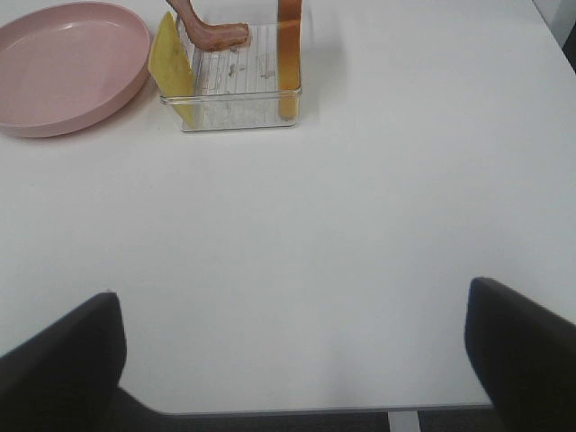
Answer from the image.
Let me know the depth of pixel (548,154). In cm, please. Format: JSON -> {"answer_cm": 40.7}
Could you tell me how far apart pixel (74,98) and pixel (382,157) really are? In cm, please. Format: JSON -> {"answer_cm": 32.7}
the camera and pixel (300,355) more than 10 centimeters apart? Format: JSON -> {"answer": true}
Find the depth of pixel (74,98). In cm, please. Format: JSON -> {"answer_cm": 48.0}
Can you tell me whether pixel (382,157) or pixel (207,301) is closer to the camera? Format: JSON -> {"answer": "pixel (207,301)"}
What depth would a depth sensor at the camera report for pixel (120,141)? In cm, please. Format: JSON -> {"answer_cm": 45.0}
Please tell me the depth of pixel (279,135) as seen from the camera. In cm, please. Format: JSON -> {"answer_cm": 44.2}
